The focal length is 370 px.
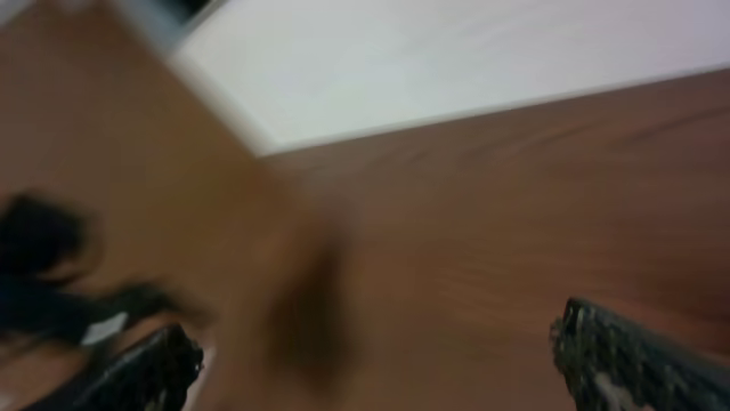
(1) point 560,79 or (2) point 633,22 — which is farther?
(1) point 560,79

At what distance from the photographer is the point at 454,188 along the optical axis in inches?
20.41

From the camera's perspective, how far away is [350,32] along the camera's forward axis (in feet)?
1.964

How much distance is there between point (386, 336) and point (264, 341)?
20.6cm

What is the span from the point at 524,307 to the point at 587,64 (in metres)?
0.330

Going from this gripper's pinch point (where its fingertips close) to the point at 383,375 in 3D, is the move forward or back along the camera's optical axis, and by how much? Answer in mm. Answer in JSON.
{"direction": "forward", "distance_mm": 295}

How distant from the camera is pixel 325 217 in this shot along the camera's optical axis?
2.151ft

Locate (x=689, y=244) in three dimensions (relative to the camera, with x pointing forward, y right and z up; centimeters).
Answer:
(30.9, 27.6, -3.5)

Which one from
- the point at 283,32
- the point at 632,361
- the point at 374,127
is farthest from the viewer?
the point at 374,127

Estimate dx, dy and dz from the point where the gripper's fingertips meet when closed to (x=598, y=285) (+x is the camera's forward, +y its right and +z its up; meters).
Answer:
(0.233, 0.212, -0.039)

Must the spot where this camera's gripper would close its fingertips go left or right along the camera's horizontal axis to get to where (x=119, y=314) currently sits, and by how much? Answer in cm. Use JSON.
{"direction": "left", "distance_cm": 22.0}

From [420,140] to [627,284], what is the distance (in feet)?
1.310

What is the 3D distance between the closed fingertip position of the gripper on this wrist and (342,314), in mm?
401

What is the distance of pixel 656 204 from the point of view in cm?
34.6

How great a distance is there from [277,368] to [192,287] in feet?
1.241

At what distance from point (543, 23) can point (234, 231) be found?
0.697 m

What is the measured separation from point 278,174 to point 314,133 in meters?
0.138

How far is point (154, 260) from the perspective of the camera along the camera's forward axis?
910 millimetres

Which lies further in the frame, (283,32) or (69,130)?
(69,130)

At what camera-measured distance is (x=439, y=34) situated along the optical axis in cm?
53.1

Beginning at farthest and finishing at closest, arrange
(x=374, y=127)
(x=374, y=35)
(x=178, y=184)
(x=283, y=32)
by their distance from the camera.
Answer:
(x=178, y=184)
(x=374, y=127)
(x=283, y=32)
(x=374, y=35)

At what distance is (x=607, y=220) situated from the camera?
14.26 inches

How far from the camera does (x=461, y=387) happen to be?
13.25 inches

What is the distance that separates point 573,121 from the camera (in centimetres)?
47.6

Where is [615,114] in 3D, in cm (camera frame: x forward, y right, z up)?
(44.5, 30.8, 10.8)

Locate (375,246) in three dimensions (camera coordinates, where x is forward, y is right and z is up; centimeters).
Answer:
(53.3, 2.1, -6.1)

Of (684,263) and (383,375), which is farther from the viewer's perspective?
(383,375)
